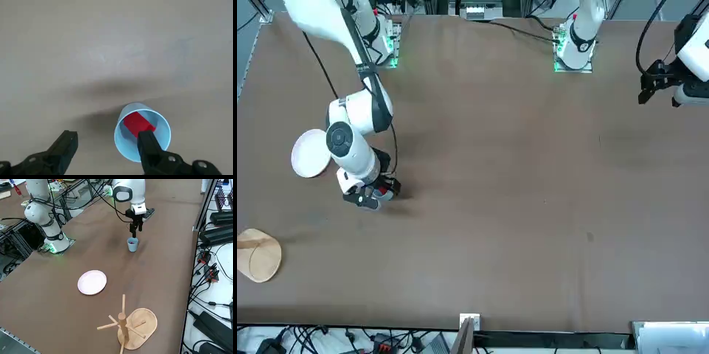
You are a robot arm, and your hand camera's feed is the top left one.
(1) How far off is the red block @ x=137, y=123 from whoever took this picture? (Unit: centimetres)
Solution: It's about 21.6 cm away.
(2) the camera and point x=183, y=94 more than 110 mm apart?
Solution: Yes
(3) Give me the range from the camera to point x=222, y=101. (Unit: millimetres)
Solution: 269 mm.
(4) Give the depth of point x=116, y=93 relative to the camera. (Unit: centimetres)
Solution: Close to 26.2 cm.
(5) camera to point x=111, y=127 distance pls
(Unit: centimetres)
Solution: About 27.0 cm from the camera.
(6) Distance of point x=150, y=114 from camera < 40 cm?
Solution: Yes
